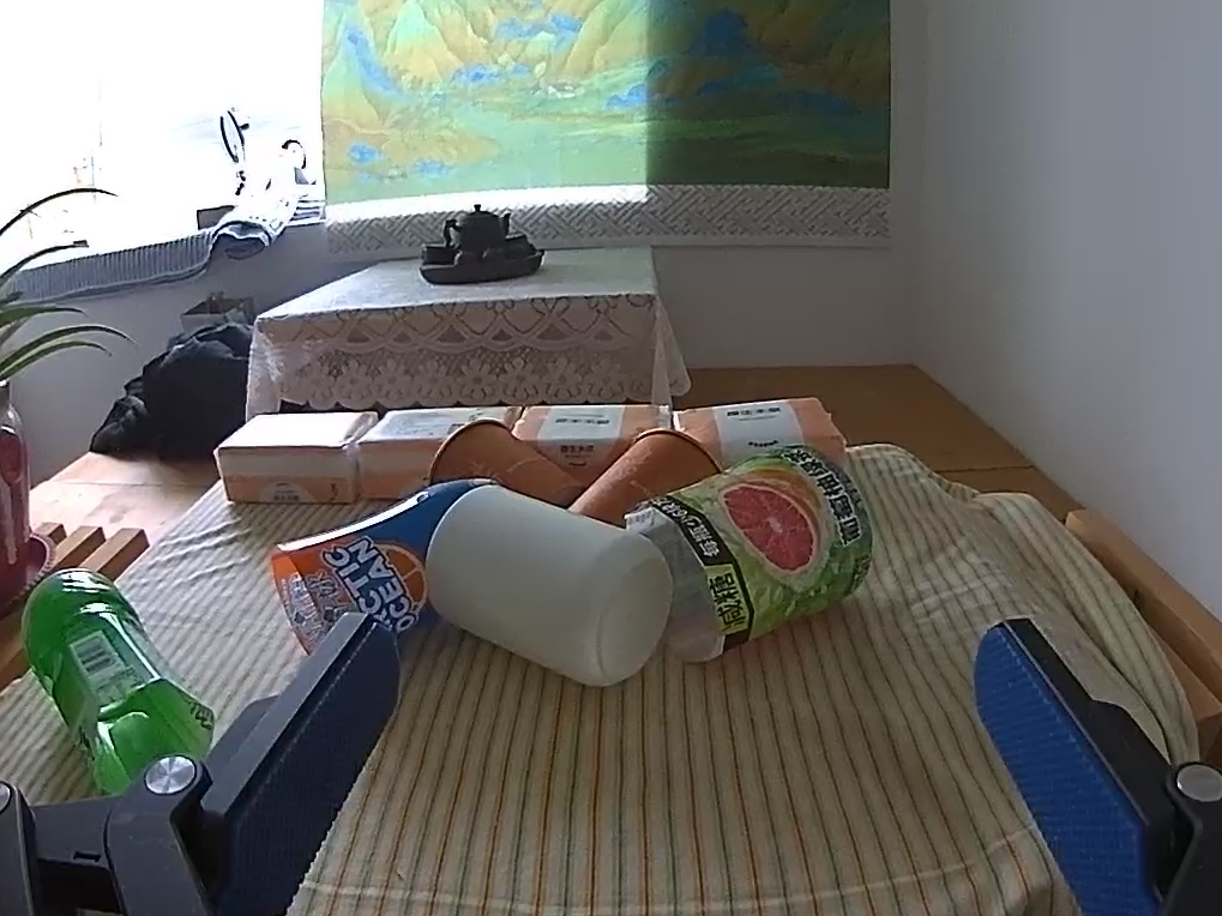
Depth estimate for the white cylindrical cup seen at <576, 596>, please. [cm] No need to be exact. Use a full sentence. The white cylindrical cup seen at <576, 596> sits 30 cm from the camera.
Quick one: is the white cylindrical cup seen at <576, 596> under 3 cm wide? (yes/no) No
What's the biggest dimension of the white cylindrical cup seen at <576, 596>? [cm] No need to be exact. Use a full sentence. Judging from the image, the white cylindrical cup seen at <576, 596> is about 12 cm long.
